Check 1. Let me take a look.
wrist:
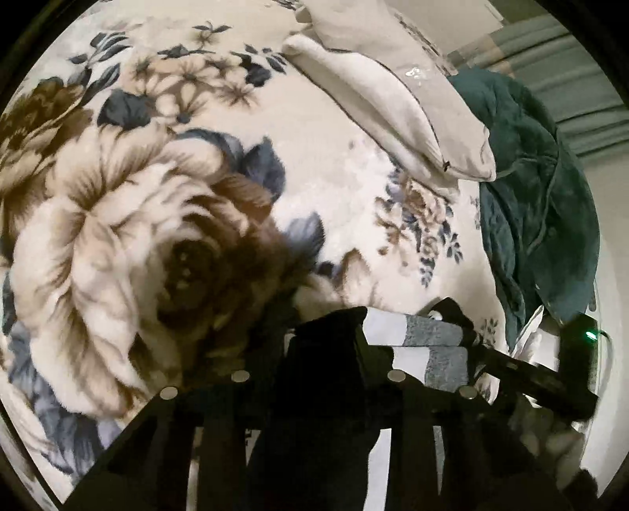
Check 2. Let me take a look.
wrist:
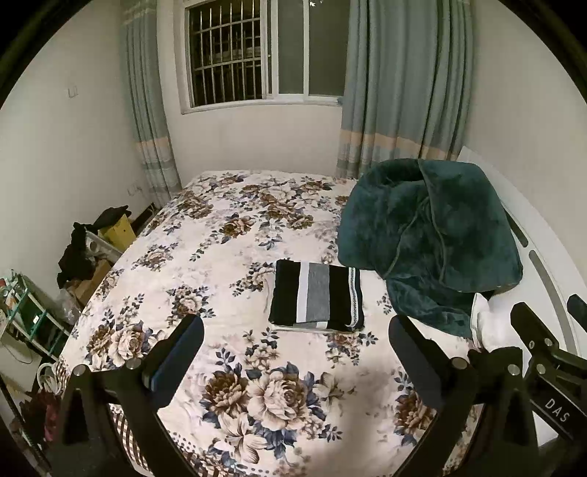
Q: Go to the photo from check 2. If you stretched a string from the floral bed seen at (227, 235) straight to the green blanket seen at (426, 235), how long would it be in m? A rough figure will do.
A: ~0.88 m
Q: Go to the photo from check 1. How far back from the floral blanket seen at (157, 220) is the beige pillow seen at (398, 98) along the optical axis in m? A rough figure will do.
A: ~0.08 m
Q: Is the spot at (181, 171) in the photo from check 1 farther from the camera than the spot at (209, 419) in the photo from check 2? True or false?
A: false
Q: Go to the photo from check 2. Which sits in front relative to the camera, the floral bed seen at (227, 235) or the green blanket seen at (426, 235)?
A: the green blanket
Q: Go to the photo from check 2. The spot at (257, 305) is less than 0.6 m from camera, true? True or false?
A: false
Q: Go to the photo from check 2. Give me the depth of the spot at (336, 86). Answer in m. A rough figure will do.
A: ~1.23 m
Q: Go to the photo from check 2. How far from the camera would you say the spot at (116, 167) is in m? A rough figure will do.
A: ~1.45 m
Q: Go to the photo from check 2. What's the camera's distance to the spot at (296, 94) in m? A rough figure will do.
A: ~1.32 m
